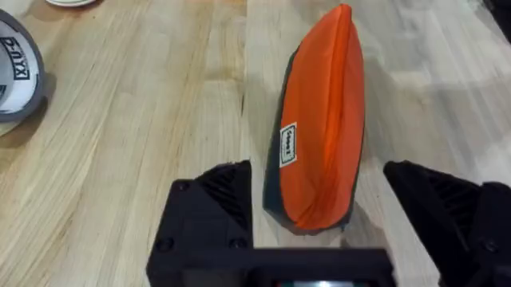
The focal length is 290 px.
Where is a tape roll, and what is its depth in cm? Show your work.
Location: (16, 72)
Edges: (23, 26), (23, 119)
Span in pixels = 119 - 26 = 93 px
Physical span: about 8.3 cm
Depth = focal length * physical span / span in pixels = 290 * 8.3 / 93 = 25.9 cm
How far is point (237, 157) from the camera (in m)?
0.286
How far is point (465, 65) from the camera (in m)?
0.385
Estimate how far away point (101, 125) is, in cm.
29.0
